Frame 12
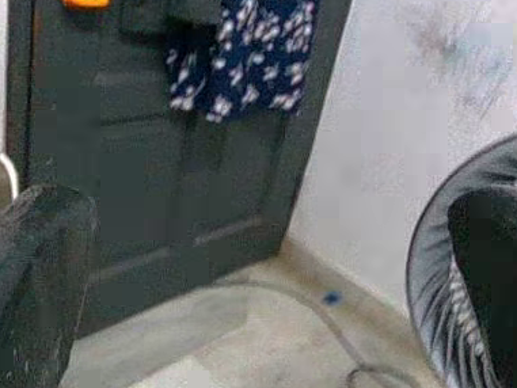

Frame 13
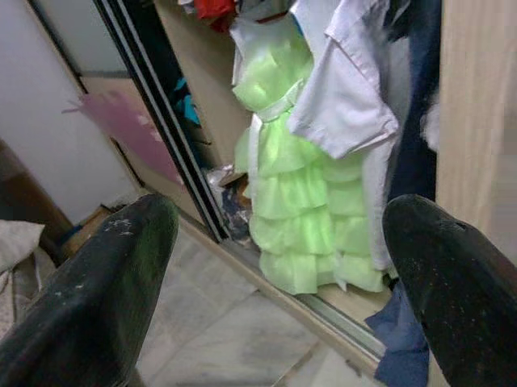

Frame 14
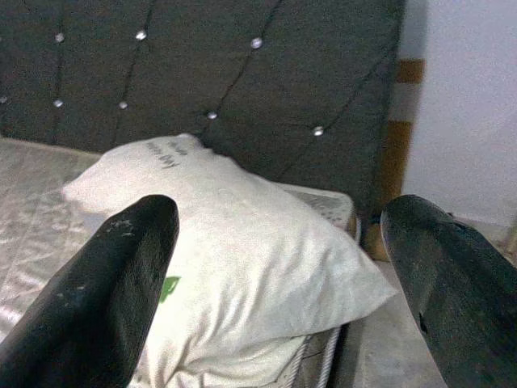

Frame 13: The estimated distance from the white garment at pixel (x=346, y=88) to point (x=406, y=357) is 52.8 cm.
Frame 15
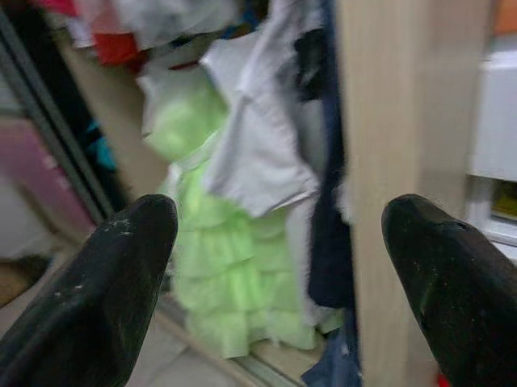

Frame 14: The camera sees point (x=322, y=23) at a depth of 58.0 cm.
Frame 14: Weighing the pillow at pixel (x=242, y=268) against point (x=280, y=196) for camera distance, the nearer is the pillow at pixel (x=242, y=268).
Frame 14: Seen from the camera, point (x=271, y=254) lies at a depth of 46.3 cm.
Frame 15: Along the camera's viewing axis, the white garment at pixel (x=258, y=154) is 45.3 cm out.
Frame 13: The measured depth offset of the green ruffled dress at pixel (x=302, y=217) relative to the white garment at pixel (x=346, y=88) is 24.6 cm.
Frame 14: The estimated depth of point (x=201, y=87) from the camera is 74.6 cm.
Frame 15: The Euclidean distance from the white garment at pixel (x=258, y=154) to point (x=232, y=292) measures 34.2 cm.
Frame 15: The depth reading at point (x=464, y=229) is 7.0 cm.
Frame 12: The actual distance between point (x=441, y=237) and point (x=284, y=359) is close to 80.7 cm.
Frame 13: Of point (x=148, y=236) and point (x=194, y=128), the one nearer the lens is point (x=148, y=236).
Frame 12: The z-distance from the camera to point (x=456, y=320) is 45.6 cm.
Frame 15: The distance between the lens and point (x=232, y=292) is 67.3 cm.
